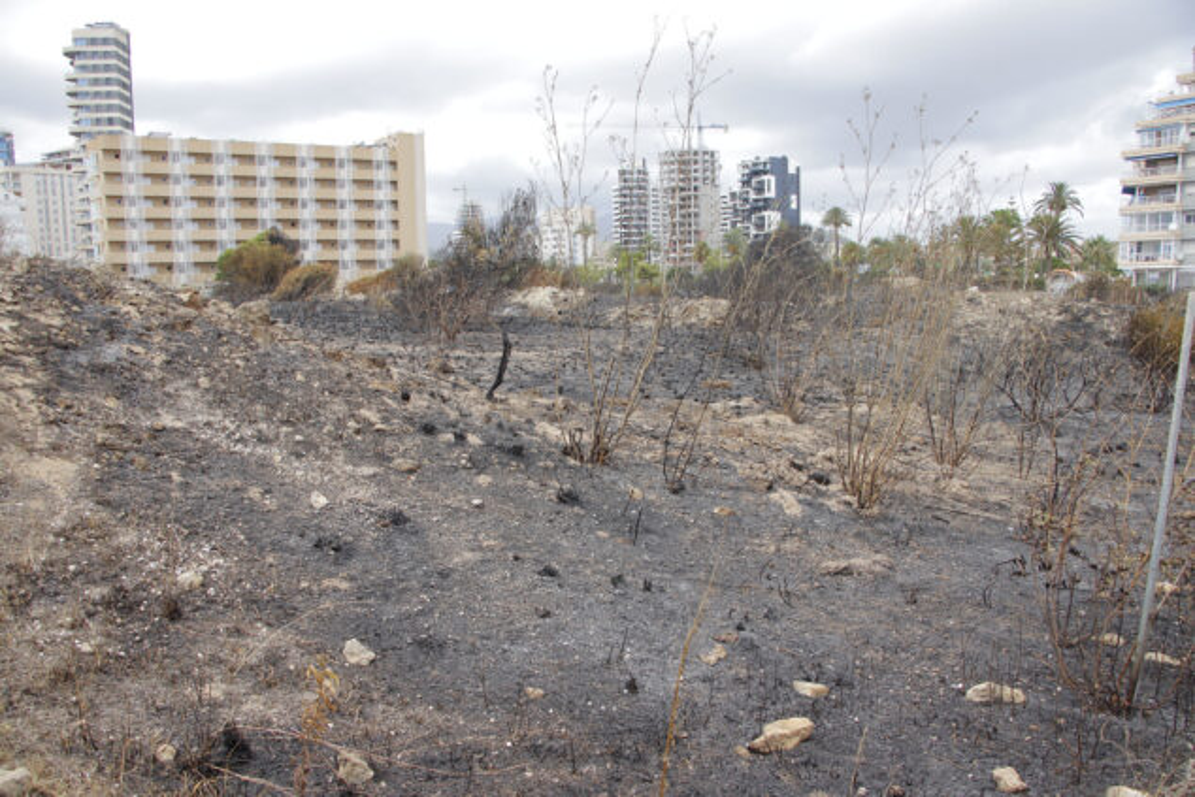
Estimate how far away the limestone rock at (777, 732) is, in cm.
222.3
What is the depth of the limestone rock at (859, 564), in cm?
370.0
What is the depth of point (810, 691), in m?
2.518
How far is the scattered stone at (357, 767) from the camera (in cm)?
198.3
